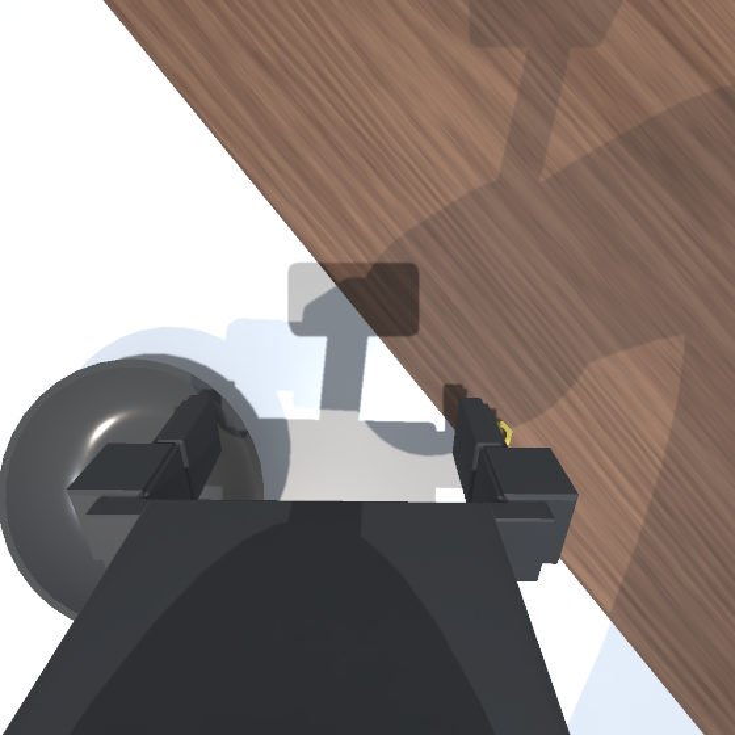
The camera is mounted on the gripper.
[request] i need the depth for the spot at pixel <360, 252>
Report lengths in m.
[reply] I'd say 0.178 meters.
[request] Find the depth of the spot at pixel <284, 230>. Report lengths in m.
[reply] The camera is 0.178 meters from the spot at pixel <284, 230>.
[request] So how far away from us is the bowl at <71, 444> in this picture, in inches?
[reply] It's about 6.7 inches away.
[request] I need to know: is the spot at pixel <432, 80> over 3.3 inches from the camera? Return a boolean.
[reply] True
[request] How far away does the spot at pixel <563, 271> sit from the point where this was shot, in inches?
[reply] I'd say 6.9 inches.
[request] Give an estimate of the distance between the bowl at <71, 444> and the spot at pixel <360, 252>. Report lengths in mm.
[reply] Approximately 139 millimeters.
